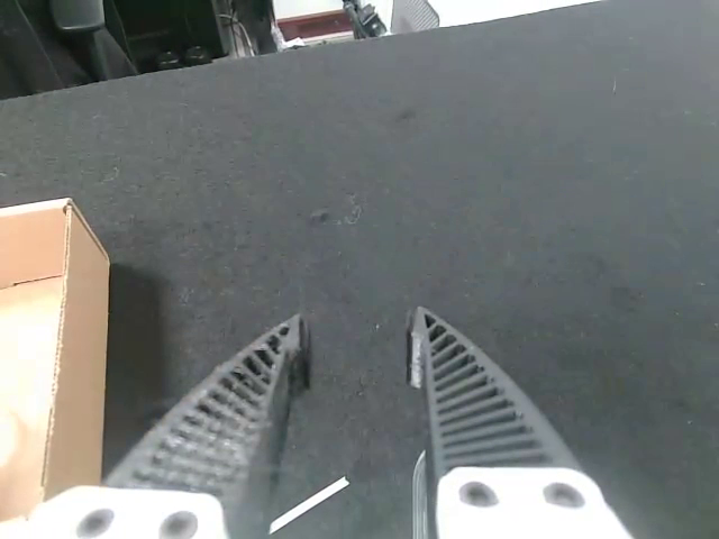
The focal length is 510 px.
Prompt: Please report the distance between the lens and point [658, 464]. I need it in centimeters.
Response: 21.0 cm.

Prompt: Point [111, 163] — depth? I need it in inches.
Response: 13.0 in.

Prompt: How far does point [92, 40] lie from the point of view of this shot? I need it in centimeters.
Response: 72.4 cm.

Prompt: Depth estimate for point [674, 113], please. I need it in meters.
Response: 0.329 m.

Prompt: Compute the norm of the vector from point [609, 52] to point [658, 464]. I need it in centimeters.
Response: 29.1 cm.

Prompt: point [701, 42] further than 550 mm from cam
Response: No.

